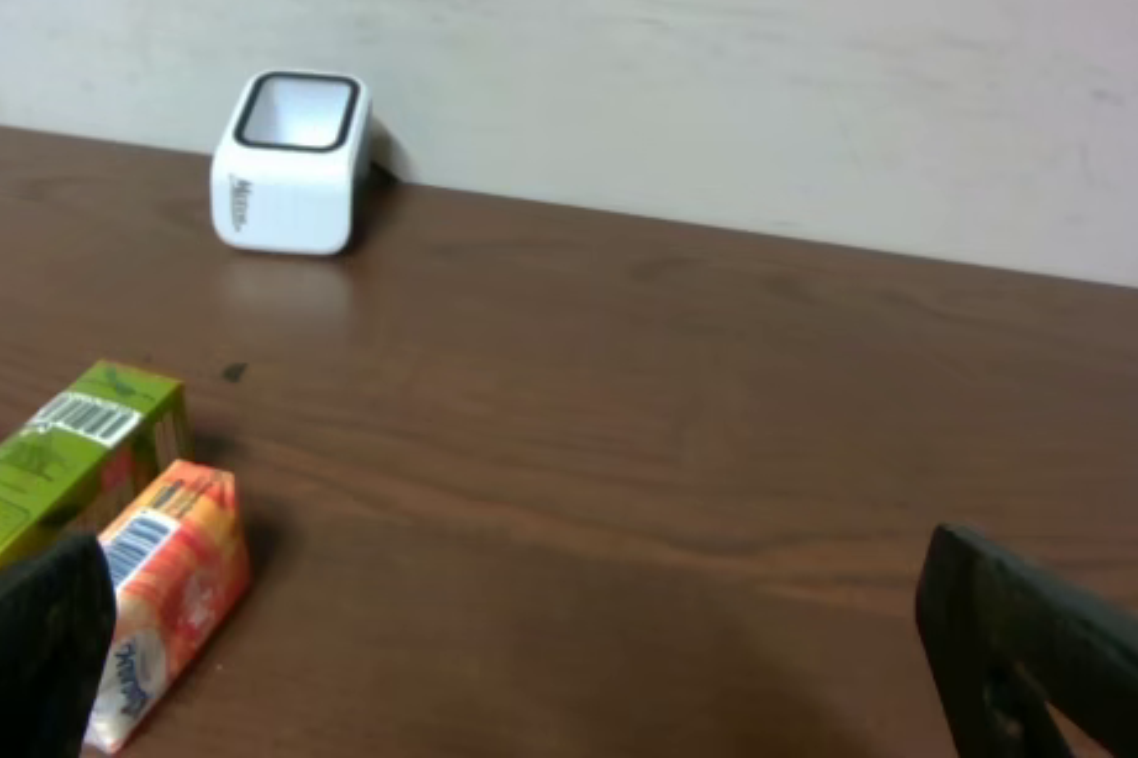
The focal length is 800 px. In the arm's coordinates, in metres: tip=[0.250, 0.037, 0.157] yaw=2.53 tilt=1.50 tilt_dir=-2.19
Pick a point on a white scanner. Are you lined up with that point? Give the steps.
White scanner: at (290, 166)
Spot straight below the gripper: below the picture
Gap right in the picture ≈ -0.127 m
Gap up in the picture ≈ 0.399 m
Picture right, in the arm's axes = (cos(yaw), sin(yaw)) = (cos(2.53), sin(2.53)) = (-0.819, 0.574)
Picture up, in the arm's axes = (-sin(yaw), cos(yaw)) = (-0.574, -0.819)
Move = gap right × picture right + gap up × picture up = -0.127 × (-0.819, 0.574) + 0.399 × (-0.574, -0.819) = (-0.125, -0.400) m
Goal = tip + move = (0.250, 0.037) + (-0.125, -0.400) = (0.125, -0.363) m
Length of the move = √((-0.125)² + (-0.400)²) = 0.419 m
Lined up (within 0.02 m)? 0.419 ≥ 0.02, so no
